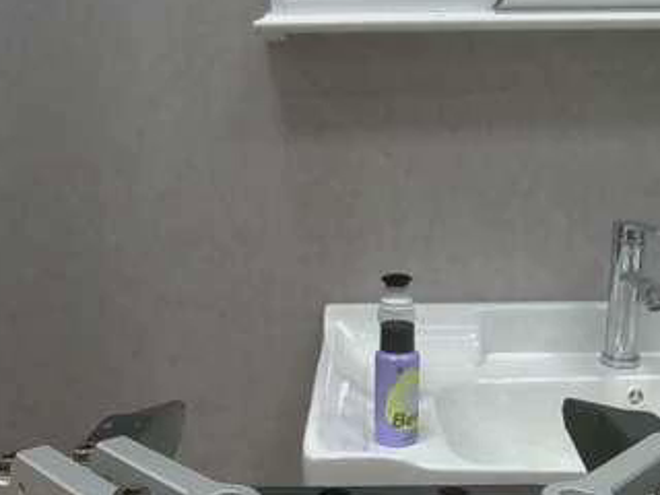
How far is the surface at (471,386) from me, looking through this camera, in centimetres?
101.3cm
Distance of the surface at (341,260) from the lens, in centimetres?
113.0cm
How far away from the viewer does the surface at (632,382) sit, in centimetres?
101.9cm
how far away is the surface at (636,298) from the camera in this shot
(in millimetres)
1040mm
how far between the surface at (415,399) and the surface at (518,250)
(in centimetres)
39.1cm
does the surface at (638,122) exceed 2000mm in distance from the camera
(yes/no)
no
